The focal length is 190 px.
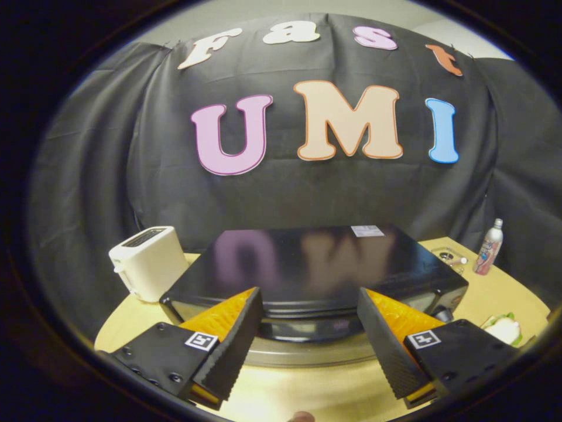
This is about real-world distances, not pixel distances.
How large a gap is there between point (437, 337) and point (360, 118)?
0.629m

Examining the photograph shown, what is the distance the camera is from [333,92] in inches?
18.97

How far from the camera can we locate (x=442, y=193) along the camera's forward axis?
53.5 centimetres

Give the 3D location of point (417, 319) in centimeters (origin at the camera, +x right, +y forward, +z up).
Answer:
(7.4, 7.1, -7.1)

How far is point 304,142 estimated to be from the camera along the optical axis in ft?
1.781

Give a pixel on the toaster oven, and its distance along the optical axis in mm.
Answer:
[310,269], 198 mm

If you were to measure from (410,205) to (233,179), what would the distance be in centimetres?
61.0

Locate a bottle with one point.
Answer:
(489,246)

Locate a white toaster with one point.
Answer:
(147, 261)

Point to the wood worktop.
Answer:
[310, 392]

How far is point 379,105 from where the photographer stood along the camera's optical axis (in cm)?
47.4

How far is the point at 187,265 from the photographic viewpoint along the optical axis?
517mm

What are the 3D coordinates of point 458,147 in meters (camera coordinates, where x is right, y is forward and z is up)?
(0.672, 0.469, 0.304)

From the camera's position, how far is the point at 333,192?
57.9cm

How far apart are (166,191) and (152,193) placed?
3.42 inches

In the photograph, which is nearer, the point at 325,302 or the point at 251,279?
the point at 325,302

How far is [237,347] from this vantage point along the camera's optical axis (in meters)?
0.074

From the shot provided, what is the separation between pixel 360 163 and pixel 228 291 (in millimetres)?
542

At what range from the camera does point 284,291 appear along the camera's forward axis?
165mm

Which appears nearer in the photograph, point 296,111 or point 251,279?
point 251,279

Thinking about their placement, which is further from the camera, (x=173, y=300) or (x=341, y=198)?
(x=341, y=198)
